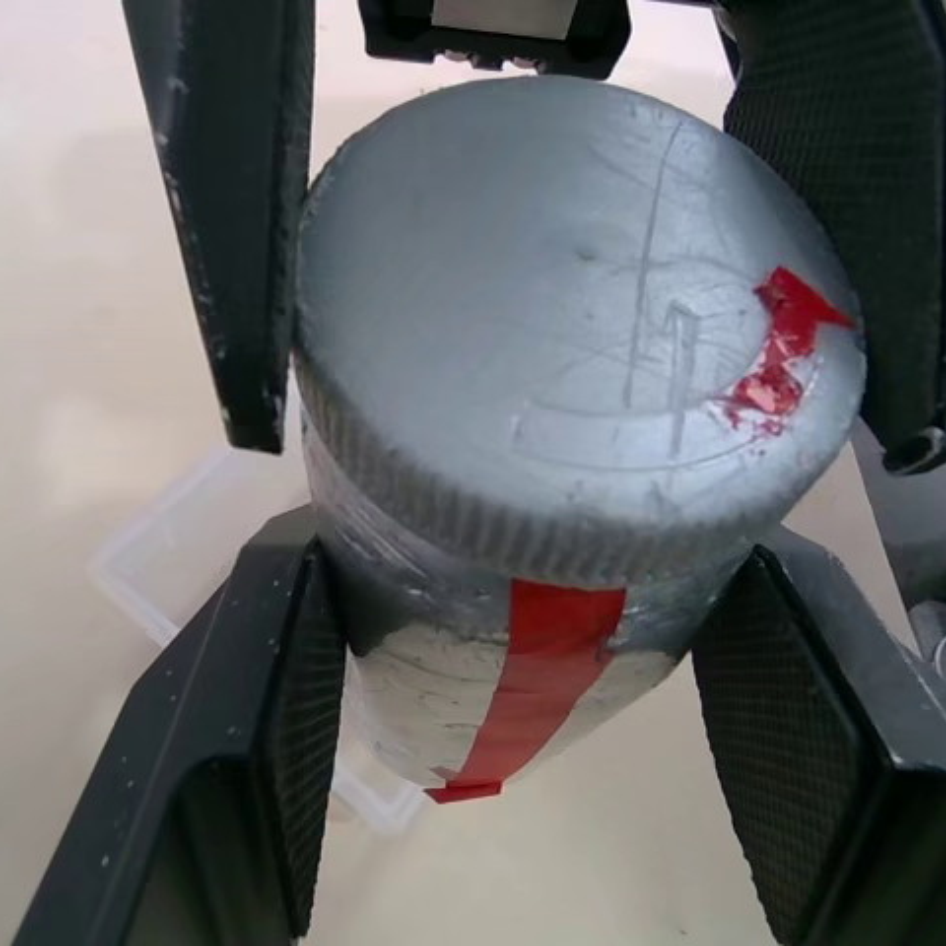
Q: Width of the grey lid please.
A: 4.3cm.
